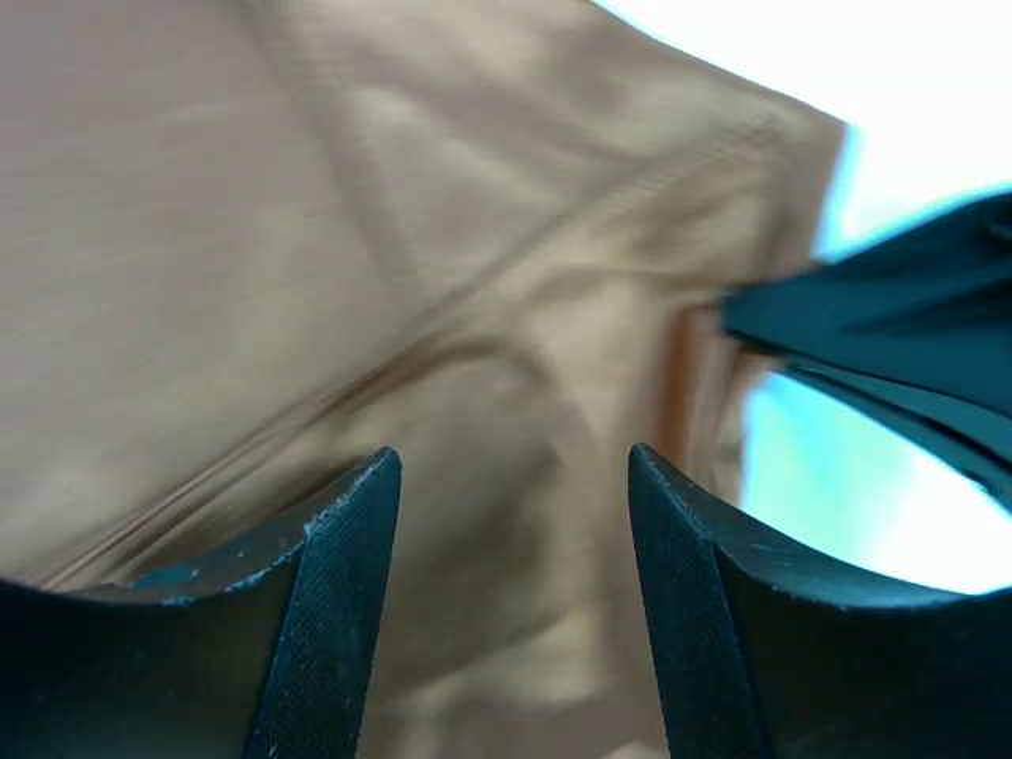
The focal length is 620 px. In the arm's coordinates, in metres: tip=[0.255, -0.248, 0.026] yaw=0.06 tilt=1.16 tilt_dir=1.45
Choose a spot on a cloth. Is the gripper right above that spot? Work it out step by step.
Cloth: pixel (313, 233)
Going straight down, the gripper lands at: (481, 467)
Error right in the picture ≈ -0.048 m
Error up in the picture ≈ 0.057 m
Picture right, in the arm's axes = (cos(yaw), sin(yaw)) = (cos(0.06), sin(0.06)) = (0.998, 0.060)
Picture up, in the arm's axes = (-sin(yaw), cos(yaw)) = (-0.060, 0.998)
Move = error right × picture right + error up × picture up = -0.048 × (0.998, 0.060) + 0.057 × (-0.060, 0.998) = (-0.051, 0.054) m
Target = tip + move = (0.255, -0.248) + (-0.051, 0.054) = (0.204, -0.194) m
Distance to move = √((-0.051)² + 0.054²) = 0.074 m
Lined up (within 0.02 m)? 0.074 ≥ 0.02, so no
